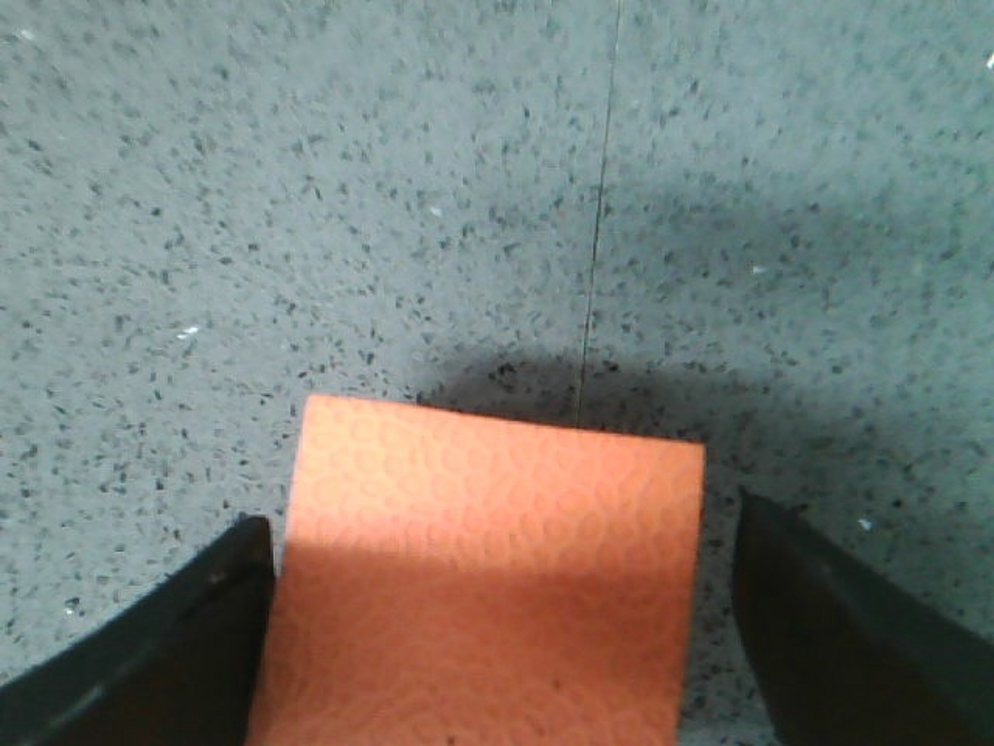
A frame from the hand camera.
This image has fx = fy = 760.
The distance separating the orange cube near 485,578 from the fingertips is 0.8 cm.
